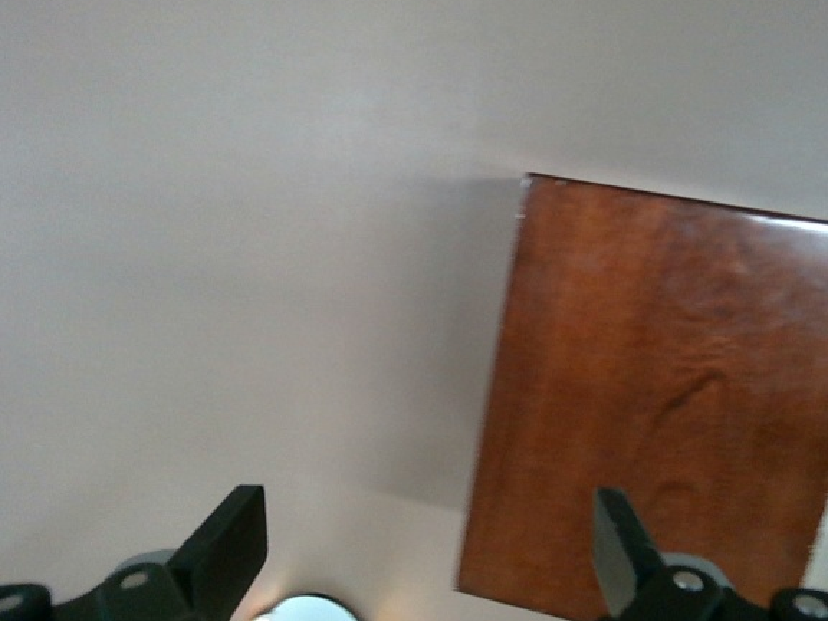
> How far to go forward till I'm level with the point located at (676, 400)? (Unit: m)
0.237m
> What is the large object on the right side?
It is a flat, reddish-brown panel that looks like polished wood.
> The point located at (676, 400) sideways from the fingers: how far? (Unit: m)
right 0.163m
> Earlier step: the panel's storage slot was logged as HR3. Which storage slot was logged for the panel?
The panel's storage slot was logged as HR3.
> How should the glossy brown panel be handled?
Gently by its edges, avoiding scratches.
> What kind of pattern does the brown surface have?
Woodgrain
